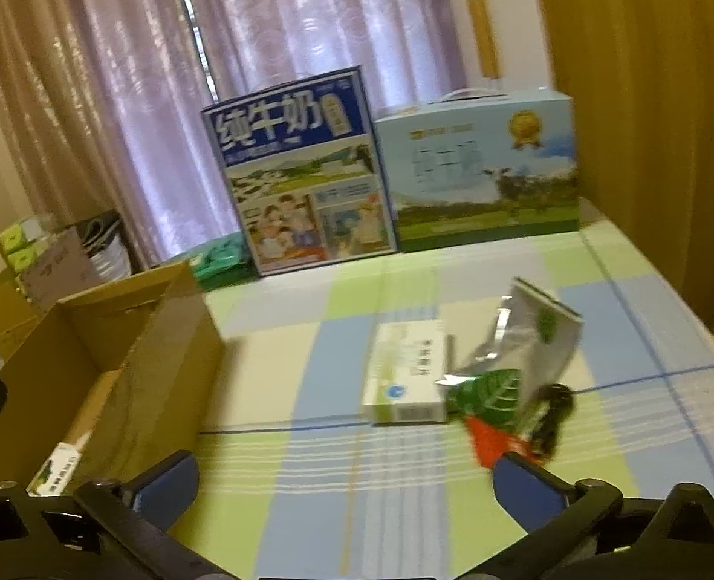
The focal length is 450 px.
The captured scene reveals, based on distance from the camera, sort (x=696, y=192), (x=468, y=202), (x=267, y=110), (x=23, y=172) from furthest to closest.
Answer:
(x=23, y=172), (x=696, y=192), (x=468, y=202), (x=267, y=110)

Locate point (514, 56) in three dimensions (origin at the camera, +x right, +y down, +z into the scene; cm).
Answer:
(31.9, -48.7, 80.2)

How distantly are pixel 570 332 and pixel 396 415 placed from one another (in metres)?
0.194

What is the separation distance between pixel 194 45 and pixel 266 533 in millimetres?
1531

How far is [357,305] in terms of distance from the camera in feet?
1.881

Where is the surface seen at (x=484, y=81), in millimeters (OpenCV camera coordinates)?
(325, -543, 1048)

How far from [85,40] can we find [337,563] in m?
1.814

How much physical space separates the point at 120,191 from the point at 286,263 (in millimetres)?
1222

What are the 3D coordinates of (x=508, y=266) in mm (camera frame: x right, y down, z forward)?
(199, -34, 574)

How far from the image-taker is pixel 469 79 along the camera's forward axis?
1.307 meters

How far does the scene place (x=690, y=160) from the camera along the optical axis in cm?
66.8

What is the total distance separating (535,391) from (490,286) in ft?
0.671

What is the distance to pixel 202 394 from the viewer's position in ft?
1.491

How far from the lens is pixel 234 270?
2.292 ft

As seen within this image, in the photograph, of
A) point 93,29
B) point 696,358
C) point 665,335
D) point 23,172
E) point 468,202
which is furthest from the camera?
point 23,172

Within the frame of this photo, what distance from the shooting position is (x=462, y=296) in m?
0.538

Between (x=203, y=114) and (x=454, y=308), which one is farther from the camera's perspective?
(x=203, y=114)

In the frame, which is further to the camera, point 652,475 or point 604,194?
point 604,194

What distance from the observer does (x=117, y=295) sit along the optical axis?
50.4cm

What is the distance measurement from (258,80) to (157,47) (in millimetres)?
398

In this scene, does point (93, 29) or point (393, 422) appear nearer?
point (393, 422)

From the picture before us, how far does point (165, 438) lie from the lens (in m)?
0.355

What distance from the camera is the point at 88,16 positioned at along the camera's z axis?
1231 mm
